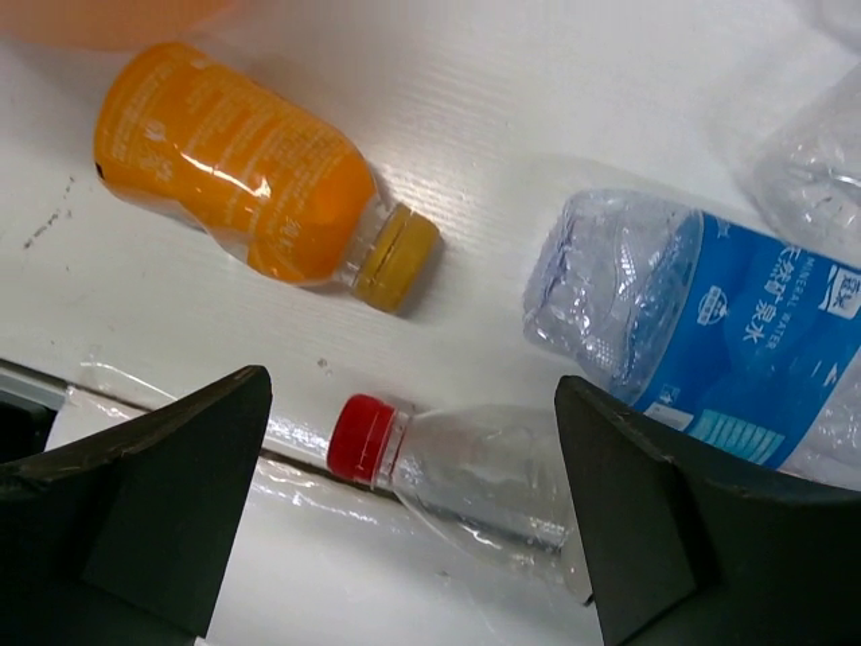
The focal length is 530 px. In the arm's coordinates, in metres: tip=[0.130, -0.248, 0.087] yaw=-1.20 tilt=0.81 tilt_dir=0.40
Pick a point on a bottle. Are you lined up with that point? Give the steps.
Bottle: at (195, 141)
Spot straight below the gripper: (423, 354)
Gap right in the picture ≈ -0.072 m
Gap up in the picture ≈ 0.075 m
Picture right, in the arm's axes = (cos(yaw), sin(yaw)) = (cos(-1.20), sin(-1.20)) = (0.362, -0.932)
Picture up, in the arm's axes = (-sin(yaw), cos(yaw)) = (0.932, 0.362)
Move = gap right * picture right + gap up * picture up = -0.072 * (0.362, -0.932) + 0.075 * (0.932, 0.362) = (0.044, 0.094) m
Goal = tip + move = (0.130, -0.248) + (0.044, 0.094) = (0.174, -0.154) m
Distance to move = sqrt(0.044^2 + 0.094^2) = 0.104 m
Lined up (within 0.02 m)? 0.104 >= 0.02, so no
